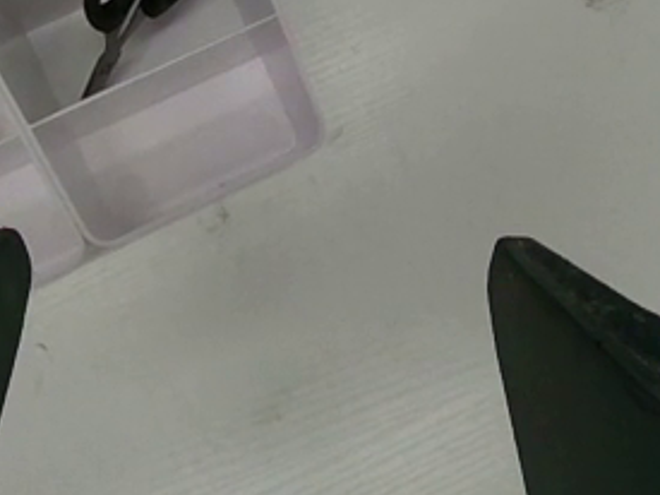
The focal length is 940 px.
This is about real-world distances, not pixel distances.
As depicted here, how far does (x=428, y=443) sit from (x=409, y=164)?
0.122 metres

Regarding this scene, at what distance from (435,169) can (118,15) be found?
15.6 centimetres

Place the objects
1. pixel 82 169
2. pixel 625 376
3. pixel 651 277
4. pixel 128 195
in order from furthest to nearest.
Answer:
pixel 651 277 → pixel 128 195 → pixel 82 169 → pixel 625 376

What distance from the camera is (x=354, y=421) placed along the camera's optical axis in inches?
16.51

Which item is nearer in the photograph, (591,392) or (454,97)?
(591,392)

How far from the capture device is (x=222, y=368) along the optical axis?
1.352 feet

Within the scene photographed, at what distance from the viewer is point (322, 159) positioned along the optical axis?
0.409 meters

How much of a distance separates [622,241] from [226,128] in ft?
0.598

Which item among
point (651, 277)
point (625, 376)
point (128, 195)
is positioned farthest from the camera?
point (651, 277)

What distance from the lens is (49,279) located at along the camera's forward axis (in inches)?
15.73

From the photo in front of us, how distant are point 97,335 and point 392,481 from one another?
14.3 centimetres

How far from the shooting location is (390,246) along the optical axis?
41.5 cm

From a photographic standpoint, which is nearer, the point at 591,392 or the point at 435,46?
the point at 591,392

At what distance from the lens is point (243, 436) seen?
415 mm

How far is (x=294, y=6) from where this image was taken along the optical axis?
40.2 centimetres

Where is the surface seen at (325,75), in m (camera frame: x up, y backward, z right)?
(0.075, -0.406, -0.002)

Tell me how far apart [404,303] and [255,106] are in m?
0.108

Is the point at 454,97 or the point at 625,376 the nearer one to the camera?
the point at 625,376

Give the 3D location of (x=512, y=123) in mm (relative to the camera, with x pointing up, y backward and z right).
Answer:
(55, -415, 80)

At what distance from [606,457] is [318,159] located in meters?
0.316

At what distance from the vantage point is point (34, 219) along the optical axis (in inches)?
15.55

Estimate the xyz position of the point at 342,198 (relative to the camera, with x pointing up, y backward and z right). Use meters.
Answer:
(0.022, -0.411, 0.005)

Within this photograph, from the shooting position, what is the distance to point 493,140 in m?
0.415
